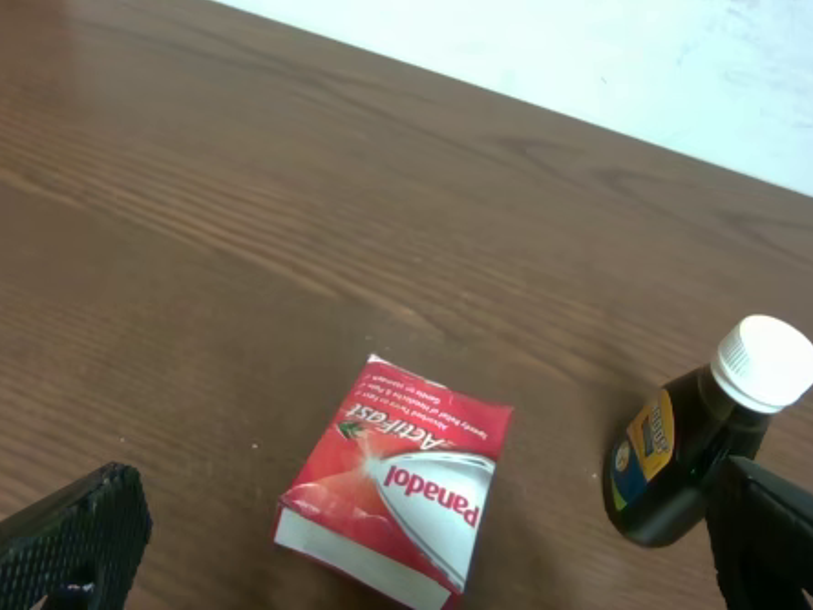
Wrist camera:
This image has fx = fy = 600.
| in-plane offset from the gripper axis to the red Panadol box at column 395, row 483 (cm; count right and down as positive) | [-0.7, 9.4] |
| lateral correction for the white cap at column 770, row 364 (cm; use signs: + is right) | 12.3 |
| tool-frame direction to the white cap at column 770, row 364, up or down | down |
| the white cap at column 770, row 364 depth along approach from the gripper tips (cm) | 9.9 |
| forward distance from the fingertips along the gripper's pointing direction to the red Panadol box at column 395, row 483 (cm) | 9.6 |
